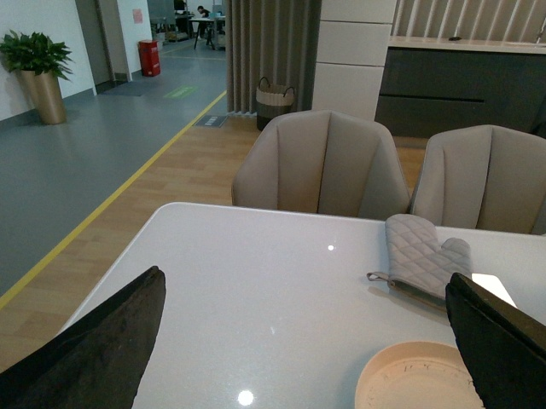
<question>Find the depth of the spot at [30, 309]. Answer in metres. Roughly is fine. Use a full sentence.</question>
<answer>The depth of the spot at [30, 309] is 1.39 m.</answer>
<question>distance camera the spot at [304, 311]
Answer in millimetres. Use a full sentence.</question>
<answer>In this image, the depth of the spot at [304, 311] is roughly 545 mm.</answer>
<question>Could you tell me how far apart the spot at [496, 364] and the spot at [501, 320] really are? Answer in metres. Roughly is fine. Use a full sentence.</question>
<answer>The vector from the spot at [496, 364] to the spot at [501, 320] has a length of 0.01 m.</answer>
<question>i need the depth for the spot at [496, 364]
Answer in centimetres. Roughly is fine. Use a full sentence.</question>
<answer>In camera coordinates, the spot at [496, 364] has a depth of 8 cm.</answer>
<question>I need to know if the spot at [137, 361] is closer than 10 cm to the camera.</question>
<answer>Yes.</answer>
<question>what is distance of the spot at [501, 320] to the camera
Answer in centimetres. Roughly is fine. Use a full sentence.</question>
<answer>From the viewpoint of this photo, the spot at [501, 320] is 8 cm away.</answer>
